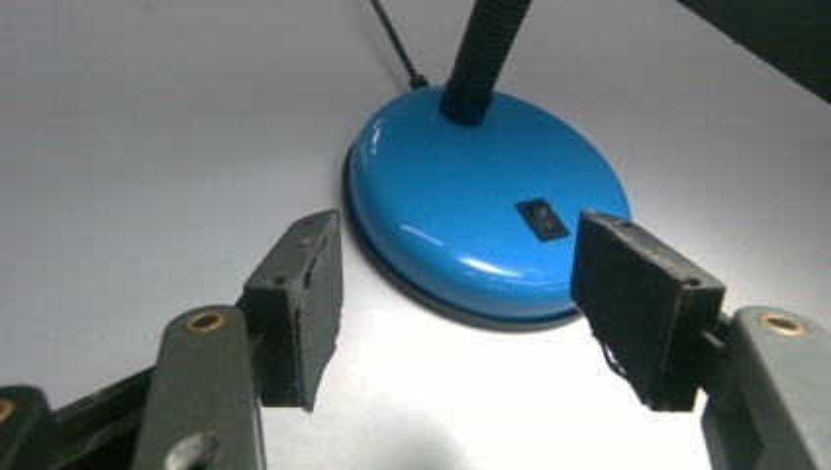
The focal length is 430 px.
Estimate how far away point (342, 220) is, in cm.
19.1
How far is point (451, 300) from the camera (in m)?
0.17
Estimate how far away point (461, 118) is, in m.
0.21
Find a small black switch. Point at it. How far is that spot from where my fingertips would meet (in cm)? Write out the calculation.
Where the fingertips would meet: at (453, 242), depth ≈ 11.2 cm
Small black switch: at (541, 218), depth ≈ 18.3 cm
Forward = object depth - fingertip depth = 18.3 - 11.2 = 7.1 cm
Right of the fingertips ≈ 4.4 cm
Down from the fingertips ≈ -0.9 cm
Straight-line distance = √(forward² + right² + down²) = √(7.1² + 4.4² + (-0.9)²) = 8.4 cm
